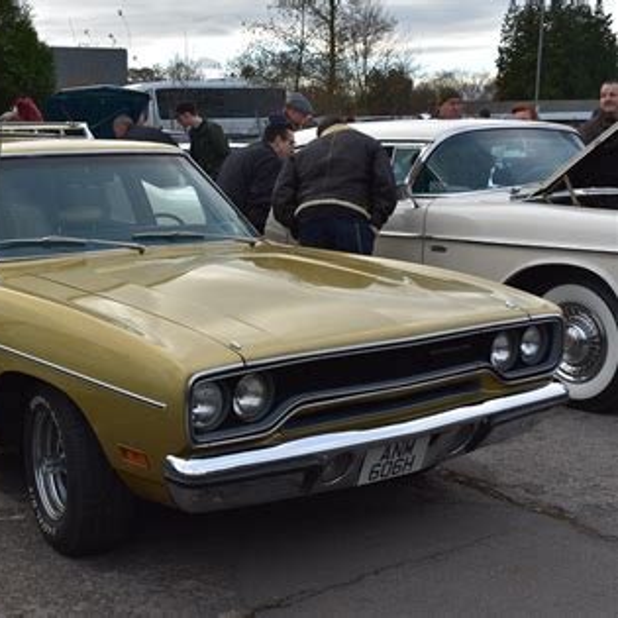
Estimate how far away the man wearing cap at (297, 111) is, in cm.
844.5
